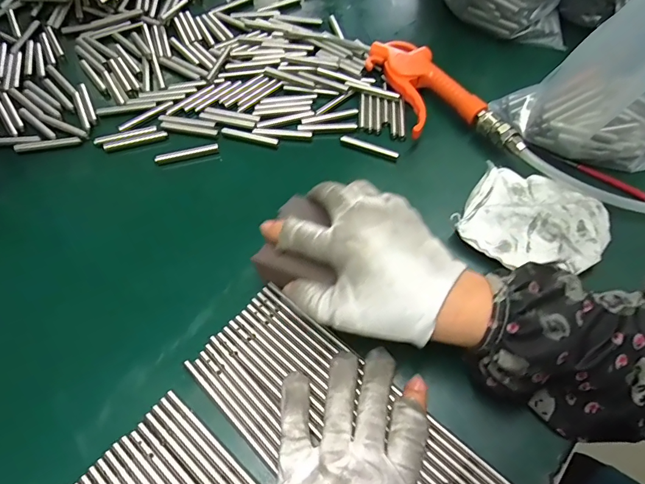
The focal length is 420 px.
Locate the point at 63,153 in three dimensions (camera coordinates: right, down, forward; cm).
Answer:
(-24.6, -8.5, 41.3)

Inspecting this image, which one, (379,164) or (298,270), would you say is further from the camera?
(379,164)

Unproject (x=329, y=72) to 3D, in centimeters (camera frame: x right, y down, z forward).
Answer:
(0.8, -17.8, 43.9)

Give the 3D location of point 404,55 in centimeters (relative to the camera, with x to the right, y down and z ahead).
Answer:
(8.6, -19.4, 43.1)

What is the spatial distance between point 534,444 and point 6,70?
2.003 ft

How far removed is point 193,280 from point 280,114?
0.188 metres

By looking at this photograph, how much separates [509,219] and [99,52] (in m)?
0.468

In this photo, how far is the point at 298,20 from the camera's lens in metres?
0.502

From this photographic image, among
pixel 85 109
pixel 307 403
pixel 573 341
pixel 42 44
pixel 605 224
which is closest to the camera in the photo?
pixel 573 341

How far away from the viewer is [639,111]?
366mm

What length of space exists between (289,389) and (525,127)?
1.069 feet

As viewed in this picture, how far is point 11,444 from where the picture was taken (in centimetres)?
30.2

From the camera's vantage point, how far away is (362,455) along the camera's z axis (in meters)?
0.248

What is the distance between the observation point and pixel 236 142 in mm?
410

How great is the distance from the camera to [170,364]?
1.008 feet

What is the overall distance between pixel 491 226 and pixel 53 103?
447mm

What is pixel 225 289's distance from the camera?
13.18 inches

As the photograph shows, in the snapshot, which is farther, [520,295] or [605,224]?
[605,224]

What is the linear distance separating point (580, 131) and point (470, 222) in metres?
0.133

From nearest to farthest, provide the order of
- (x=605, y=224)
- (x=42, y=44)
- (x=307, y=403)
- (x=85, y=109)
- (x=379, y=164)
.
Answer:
(x=307, y=403) < (x=605, y=224) < (x=379, y=164) < (x=85, y=109) < (x=42, y=44)

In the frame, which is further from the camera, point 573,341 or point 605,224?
point 605,224

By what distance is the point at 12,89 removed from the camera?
0.456m

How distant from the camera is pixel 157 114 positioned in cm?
43.0
